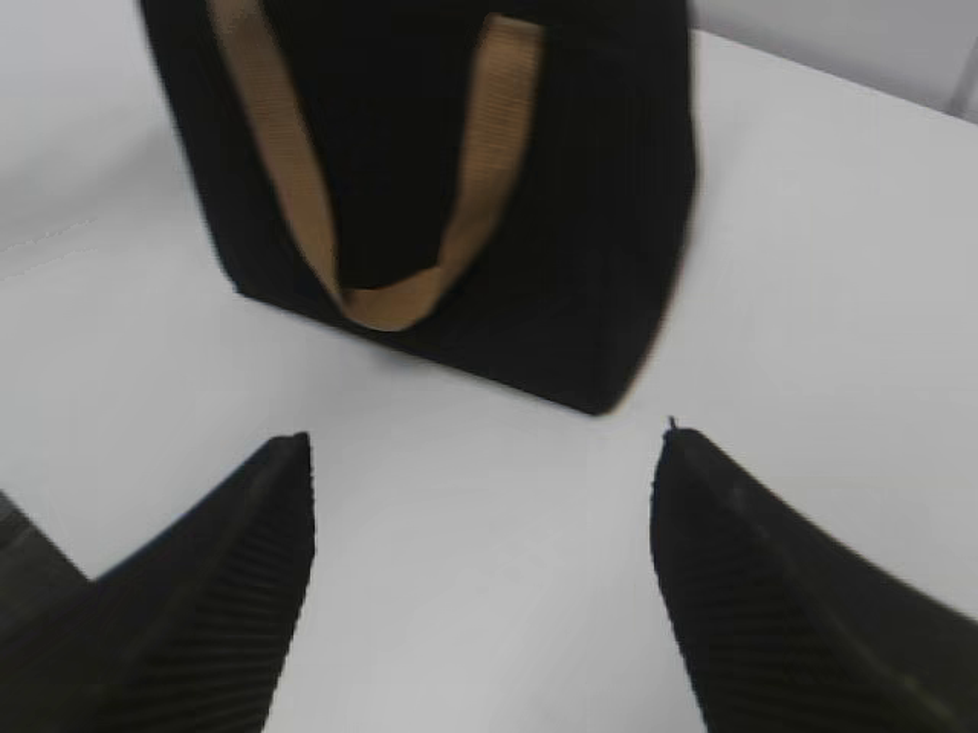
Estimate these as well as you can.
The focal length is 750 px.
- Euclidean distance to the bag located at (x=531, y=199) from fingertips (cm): 20.4
